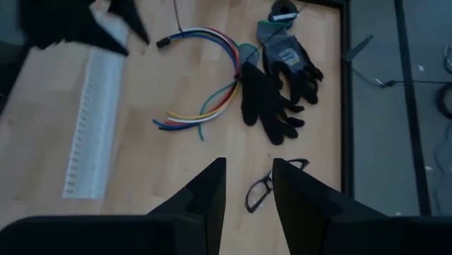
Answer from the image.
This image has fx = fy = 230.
the gloves near <279, 85> distance (gripper tips): 449 mm
